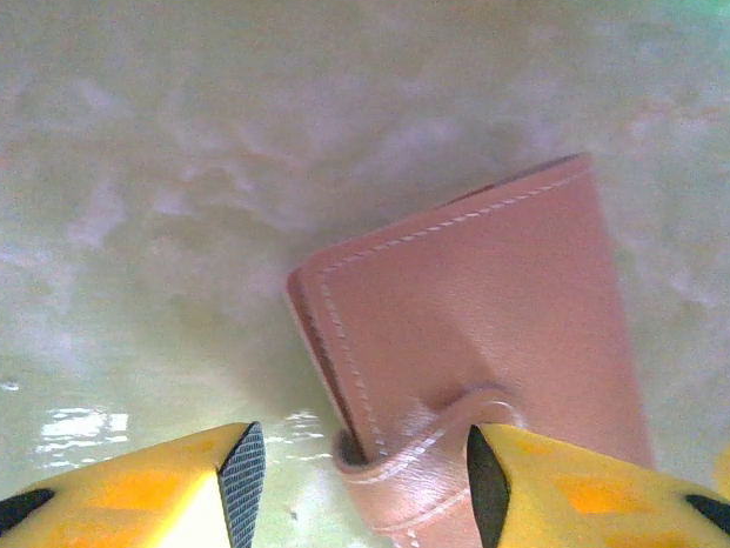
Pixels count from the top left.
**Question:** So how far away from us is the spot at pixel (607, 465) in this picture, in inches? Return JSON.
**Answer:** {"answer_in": 2.9}

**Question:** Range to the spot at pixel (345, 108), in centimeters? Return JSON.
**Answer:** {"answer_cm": 10.6}

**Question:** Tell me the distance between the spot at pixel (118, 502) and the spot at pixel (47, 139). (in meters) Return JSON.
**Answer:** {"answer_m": 0.070}

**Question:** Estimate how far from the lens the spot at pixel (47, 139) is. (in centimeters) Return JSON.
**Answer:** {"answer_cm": 9.0}

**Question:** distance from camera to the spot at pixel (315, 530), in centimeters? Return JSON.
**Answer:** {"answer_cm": 12.1}

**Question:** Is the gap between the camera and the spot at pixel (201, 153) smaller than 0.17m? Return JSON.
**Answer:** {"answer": true}

